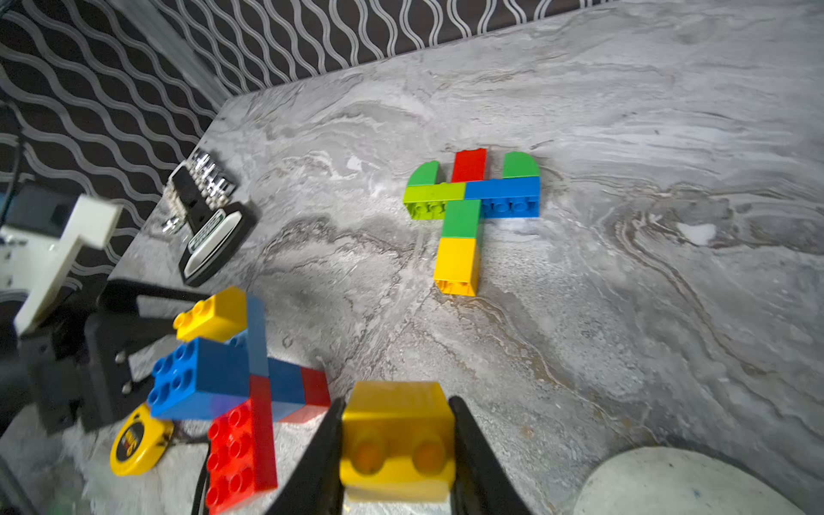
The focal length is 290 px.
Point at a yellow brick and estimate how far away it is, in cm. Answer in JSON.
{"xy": [216, 319], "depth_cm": 19.7}
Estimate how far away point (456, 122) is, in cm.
36.7
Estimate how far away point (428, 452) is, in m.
0.08
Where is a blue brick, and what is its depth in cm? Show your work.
Pixel: (510, 197)
Edges: (464, 198), (539, 197)
Apparent size = sqrt((539 - 464)**2 + (198 - 197)**2) = 75 px
Real size ~ 6.4 cm
Distance from the camera = focal length * real size / apparent size = 290 * 6.4 / 75 = 24.7 cm
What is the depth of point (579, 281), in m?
0.23
